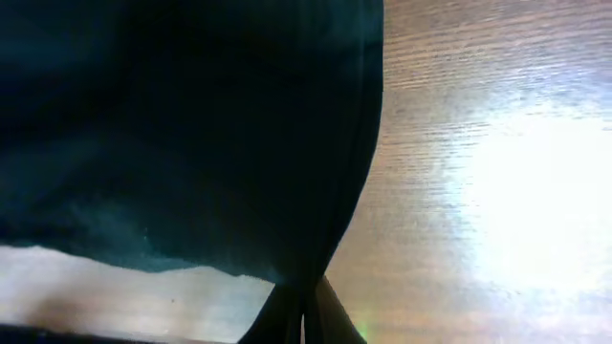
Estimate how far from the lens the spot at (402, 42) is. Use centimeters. 15.0
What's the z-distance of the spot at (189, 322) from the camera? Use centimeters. 33.0
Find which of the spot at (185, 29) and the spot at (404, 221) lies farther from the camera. spot at (404, 221)
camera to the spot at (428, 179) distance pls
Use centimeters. 18.4
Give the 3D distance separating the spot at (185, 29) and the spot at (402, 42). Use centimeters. 11.4
